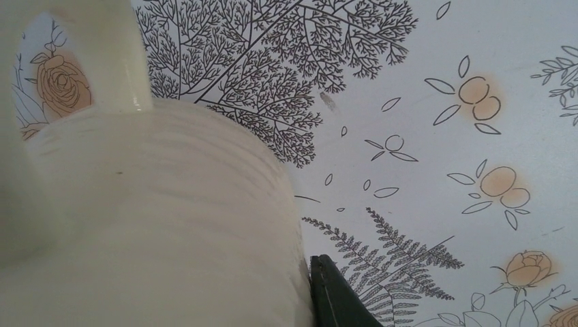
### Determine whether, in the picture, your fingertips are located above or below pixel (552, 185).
In the picture, the fingertips are below pixel (552, 185).

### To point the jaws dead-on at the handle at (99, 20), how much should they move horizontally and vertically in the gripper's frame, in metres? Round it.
Move the gripper 0.07 m left and 0.07 m up.

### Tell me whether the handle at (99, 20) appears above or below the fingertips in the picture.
In the picture, the handle at (99, 20) is above the fingertips.

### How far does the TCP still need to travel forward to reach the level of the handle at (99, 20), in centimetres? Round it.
Roughly 4 cm ahead of the tips.

